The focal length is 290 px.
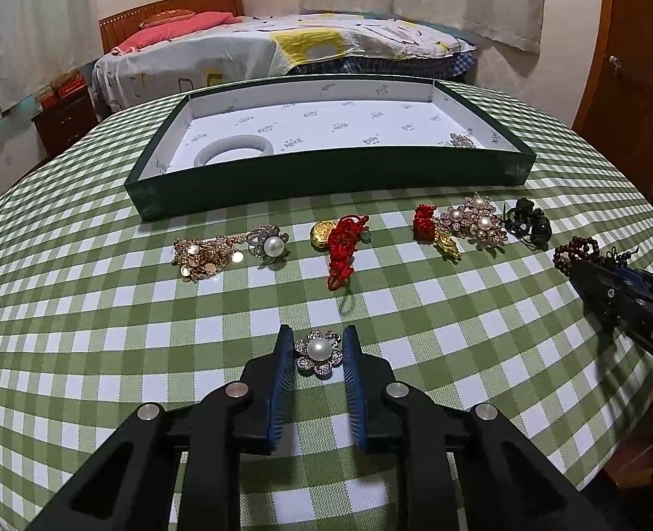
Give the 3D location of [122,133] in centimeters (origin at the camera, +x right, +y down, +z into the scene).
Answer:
(-30.0, -19.5, 31.9)

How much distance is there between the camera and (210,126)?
289 millimetres

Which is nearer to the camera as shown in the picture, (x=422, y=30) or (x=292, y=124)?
(x=292, y=124)

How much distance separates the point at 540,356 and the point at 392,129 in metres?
0.251

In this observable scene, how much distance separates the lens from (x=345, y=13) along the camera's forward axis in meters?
1.441

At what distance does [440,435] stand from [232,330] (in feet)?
0.351

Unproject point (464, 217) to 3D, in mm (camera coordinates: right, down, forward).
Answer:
(92, -32, 178)

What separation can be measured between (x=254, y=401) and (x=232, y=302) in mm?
80

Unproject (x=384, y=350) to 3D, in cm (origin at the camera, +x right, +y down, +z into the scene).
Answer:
(2.7, 3.9, 13.0)

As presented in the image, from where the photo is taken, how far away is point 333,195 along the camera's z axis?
0.203 meters

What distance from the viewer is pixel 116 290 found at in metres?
0.147

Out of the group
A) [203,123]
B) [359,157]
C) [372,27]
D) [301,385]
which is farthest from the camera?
[372,27]

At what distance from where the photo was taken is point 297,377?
4.78 inches

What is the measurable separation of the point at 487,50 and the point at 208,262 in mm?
1893

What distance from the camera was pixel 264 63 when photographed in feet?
1.653

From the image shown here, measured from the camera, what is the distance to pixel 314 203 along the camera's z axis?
197 millimetres

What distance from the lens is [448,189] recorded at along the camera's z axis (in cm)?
21.2

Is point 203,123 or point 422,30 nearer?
point 203,123

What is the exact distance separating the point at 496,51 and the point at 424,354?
73.81 inches

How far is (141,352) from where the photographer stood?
0.404 feet

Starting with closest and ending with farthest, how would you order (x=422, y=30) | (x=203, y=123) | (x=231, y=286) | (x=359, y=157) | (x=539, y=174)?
1. (x=231, y=286)
2. (x=359, y=157)
3. (x=539, y=174)
4. (x=203, y=123)
5. (x=422, y=30)

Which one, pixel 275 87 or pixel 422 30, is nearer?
pixel 275 87

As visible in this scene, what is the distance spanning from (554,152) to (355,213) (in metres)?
0.349
